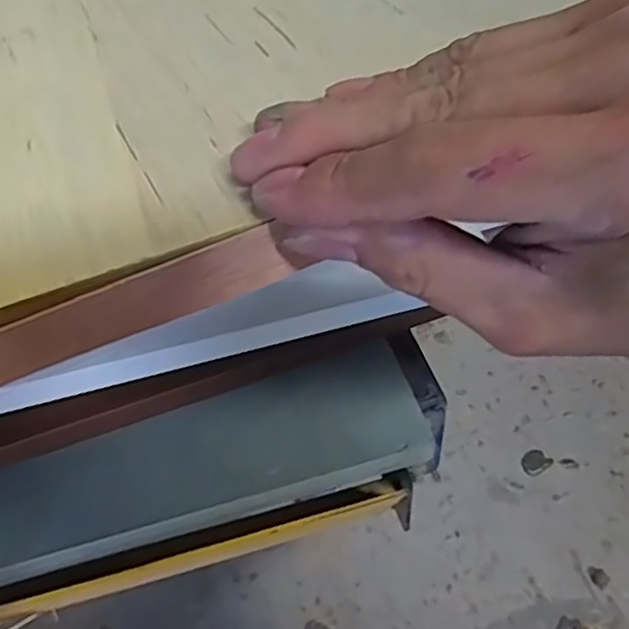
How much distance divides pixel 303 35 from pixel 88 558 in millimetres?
282

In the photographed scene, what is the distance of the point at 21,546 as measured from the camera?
0.358m

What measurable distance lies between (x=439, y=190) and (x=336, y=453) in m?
0.266

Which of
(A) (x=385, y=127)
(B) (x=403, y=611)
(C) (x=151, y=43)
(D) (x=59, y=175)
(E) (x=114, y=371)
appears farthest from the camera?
(B) (x=403, y=611)

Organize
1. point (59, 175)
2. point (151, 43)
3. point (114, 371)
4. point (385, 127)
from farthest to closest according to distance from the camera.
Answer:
point (114, 371) → point (151, 43) → point (59, 175) → point (385, 127)

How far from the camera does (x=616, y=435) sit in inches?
41.32

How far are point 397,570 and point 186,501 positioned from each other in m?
0.641

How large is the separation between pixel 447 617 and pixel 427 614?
25 millimetres

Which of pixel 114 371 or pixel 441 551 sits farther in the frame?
pixel 441 551

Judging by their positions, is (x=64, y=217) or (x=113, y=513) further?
(x=113, y=513)

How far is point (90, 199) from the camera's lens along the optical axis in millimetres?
175

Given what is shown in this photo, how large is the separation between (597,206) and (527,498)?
93.8cm

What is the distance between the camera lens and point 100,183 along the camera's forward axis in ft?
0.587

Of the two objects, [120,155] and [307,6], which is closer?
[120,155]

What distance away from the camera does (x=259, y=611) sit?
91.4 cm

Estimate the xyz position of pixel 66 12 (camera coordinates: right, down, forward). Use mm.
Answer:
(-93, -113, 245)

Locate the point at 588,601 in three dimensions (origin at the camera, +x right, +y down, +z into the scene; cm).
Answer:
(34.5, 35.8, 90.2)

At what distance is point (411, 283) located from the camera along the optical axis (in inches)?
6.58

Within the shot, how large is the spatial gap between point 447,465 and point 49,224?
92.9 centimetres

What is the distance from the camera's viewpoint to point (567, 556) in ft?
3.082

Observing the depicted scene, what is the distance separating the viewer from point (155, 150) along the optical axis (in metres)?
0.188

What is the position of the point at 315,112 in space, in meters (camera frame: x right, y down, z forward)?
(0.000, -0.051, 0.166)

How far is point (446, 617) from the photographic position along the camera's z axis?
903 mm
